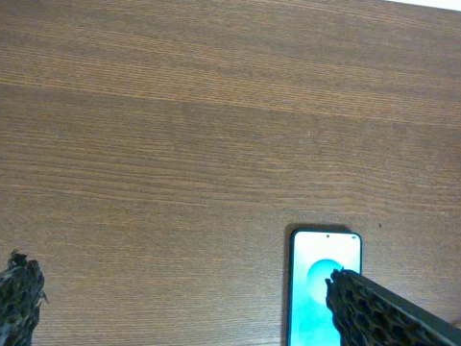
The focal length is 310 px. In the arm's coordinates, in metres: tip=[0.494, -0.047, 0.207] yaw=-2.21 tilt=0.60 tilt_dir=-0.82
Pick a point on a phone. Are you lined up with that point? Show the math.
Phone: pixel (327, 250)
Spot straight below the gripper: (162, 236)
Error right in the image ~ 0.170 m
Error up in the image ~ -0.014 m
Image right, in the arm's axes = (cos(yaw), sin(yaw)) = (cos(-2.21), sin(-2.21)) = (-0.597, -0.803)
Image up, in the arm's axes = (-sin(yaw), cos(yaw)) = (0.803, -0.597)
Move = error right * image right + error up * image up = 0.170 * (-0.597, -0.803) + (-0.014) * (0.803, -0.597) = (-0.113, -0.128) m
Goal = tip + move = (0.494, -0.047) + (-0.113, -0.128) = (0.381, -0.175) m
Distance to move = sqrt((-0.113)**2 + (-0.128)**2) = 0.171 m
Lined up (within 0.02 m)? 0.171 >= 0.02, so no
